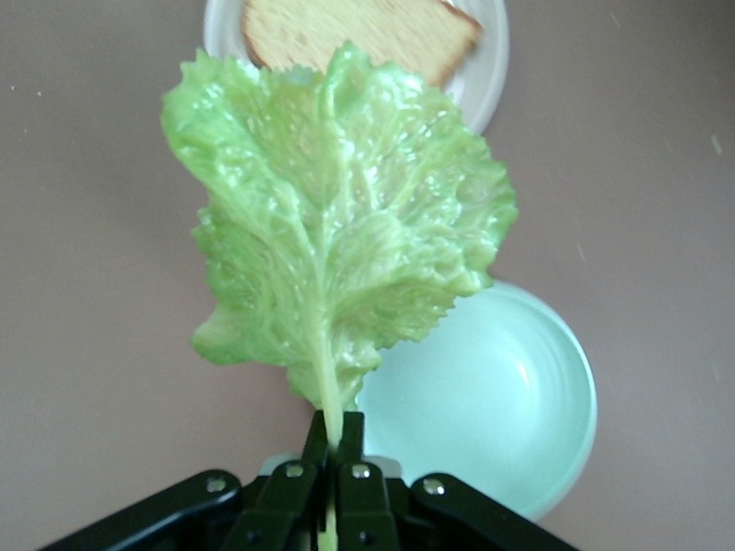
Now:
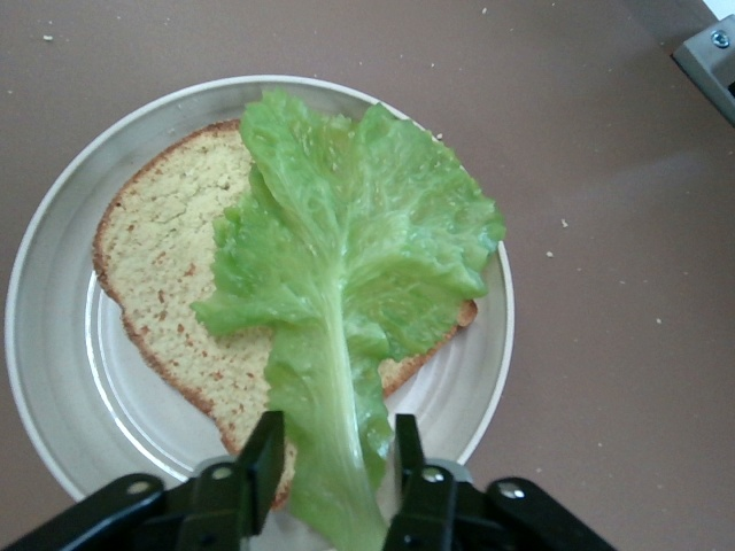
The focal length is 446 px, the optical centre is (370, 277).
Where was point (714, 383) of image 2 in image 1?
[654, 63]
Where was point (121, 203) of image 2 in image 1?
[251, 6]
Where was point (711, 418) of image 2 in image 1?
[650, 88]
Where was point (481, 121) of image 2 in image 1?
out of view
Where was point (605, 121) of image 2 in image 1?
out of view
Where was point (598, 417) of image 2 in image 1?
[571, 99]
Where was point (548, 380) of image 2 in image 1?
[536, 80]
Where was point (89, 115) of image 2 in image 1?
out of view
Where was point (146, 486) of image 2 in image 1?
on the gripper
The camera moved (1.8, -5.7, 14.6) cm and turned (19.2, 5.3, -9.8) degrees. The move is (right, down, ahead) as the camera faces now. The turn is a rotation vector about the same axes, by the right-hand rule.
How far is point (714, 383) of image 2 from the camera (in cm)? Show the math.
Same point in image 1: (654, 63)
Lens distortion: small
Without the rotation = (654, 63) rotated by (-19.2, -5.3, 9.8) degrees = (596, 273)
Disparity in x = 596 − 714 = -118 px
Pixels from centre = 596 − 370 = 226 px
Depth = (focal length × move right − pixels from centre × move ahead) ÷ disparity = (446 × 1.8 − 226 × 14.6) ÷ (-118) = (802.8 − 3299.6) ÷ (-118) = -2496.8 ÷ (-118) = 21.2 cm
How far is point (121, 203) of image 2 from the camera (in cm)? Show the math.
Same point in image 1: (251, 6)
Lens distortion: small
Without the rotation = (251, 6) rotated by (-19.2, -5.3, 9.8) degrees = (256, 160)
Disparity in x = 256 − 121 = 135 px
Pixels from centre = 256 − 370 = -114 px
Depth = (focal length × move right − pixels from centre × move ahead) ÷ disparity = (446 × 1.8 − (-114) × 14.6) ÷ 135 = (802.8 − (-1664.4)) ÷ 135 = 2467.2 ÷ 135 = 18.3 cm
